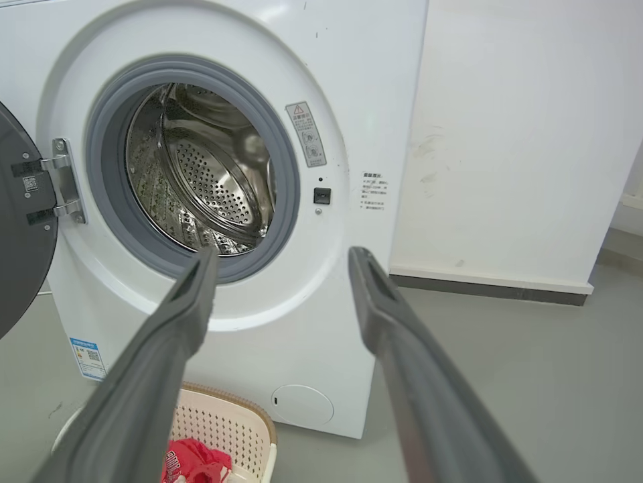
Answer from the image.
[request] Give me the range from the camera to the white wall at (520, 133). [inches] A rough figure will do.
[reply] Approx. 36 inches
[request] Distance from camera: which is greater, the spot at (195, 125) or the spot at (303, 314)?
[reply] The spot at (195, 125)
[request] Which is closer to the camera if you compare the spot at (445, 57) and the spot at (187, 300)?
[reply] The spot at (187, 300)
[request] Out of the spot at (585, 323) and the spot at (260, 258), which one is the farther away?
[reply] The spot at (585, 323)
